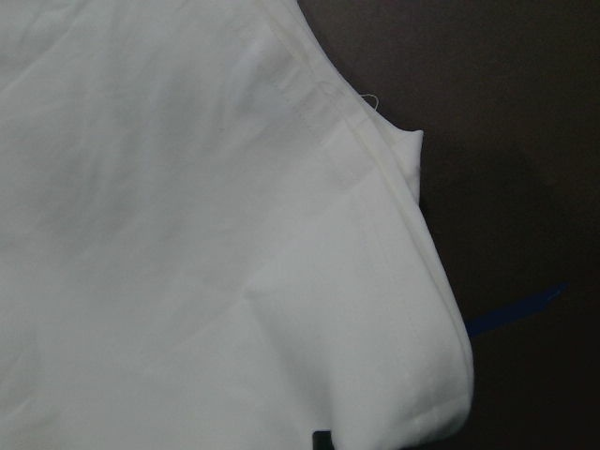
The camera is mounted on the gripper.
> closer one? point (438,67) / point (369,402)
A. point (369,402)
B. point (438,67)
A. point (369,402)
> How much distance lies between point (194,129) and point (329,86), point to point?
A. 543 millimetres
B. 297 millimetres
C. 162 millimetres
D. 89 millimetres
D. 89 millimetres
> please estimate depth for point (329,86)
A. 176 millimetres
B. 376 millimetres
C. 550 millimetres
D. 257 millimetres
D. 257 millimetres
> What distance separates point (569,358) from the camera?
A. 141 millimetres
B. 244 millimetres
B. 244 millimetres
